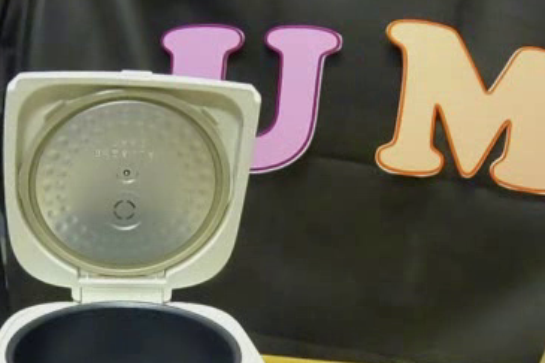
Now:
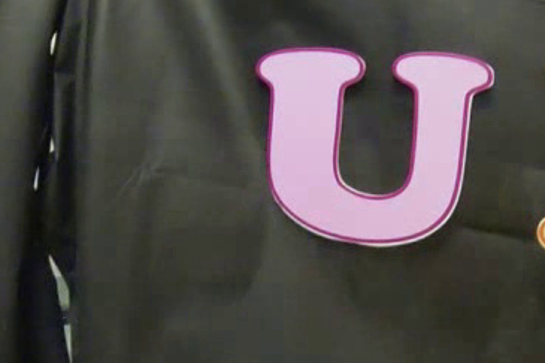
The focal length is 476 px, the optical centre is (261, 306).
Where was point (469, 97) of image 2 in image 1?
[322, 59]
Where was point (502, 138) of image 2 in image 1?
[353, 89]
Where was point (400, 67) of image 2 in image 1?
[270, 38]
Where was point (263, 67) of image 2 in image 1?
[166, 40]
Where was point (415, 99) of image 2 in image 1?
[281, 61]
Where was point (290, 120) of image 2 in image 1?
[185, 80]
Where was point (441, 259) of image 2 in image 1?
[305, 183]
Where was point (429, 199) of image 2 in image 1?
[289, 136]
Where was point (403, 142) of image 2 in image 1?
[272, 94]
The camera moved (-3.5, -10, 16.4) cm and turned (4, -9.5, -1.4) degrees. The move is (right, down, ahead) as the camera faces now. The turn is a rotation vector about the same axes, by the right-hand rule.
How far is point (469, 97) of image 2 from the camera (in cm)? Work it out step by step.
Same point in image 1: (322, 59)
Lens distortion: too large to triangulate
Depth ≈ 46.7 cm
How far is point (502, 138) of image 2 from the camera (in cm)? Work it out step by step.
Same point in image 1: (353, 89)
Lens distortion: too large to triangulate
Depth ≈ 47.2 cm
